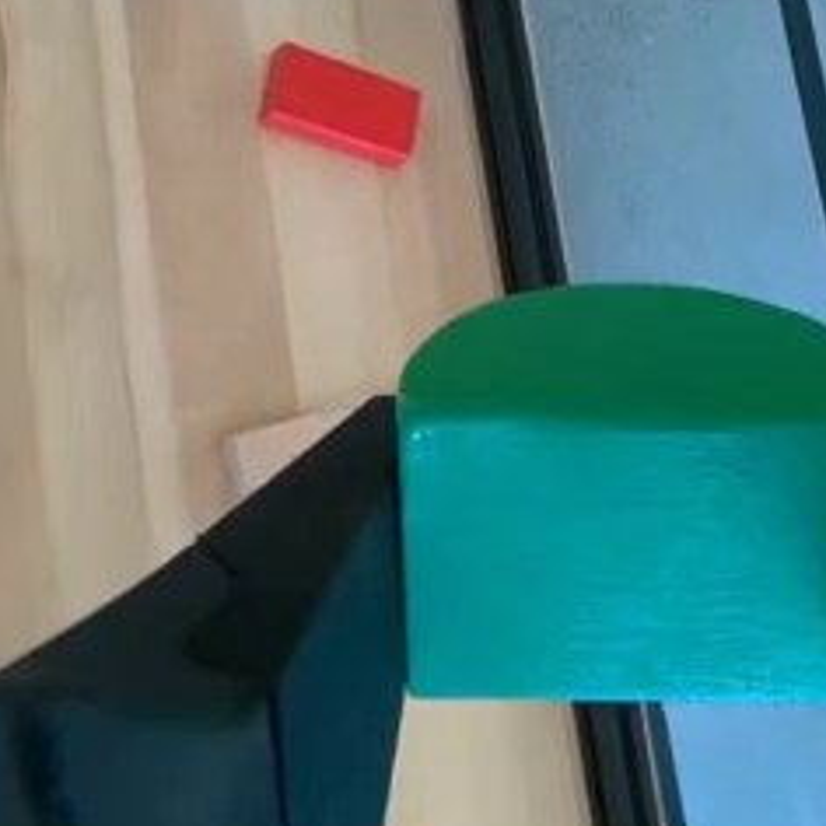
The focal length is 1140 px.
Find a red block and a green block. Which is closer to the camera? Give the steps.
Red block: at (344, 106), depth ~ 44.4 cm
Green block: at (649, 428), depth ~ 8.8 cm
Comparison: 8.8 < 44.4
Closer: green block
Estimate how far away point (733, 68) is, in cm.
176.9
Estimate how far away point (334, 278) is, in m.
0.443
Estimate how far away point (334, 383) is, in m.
0.435
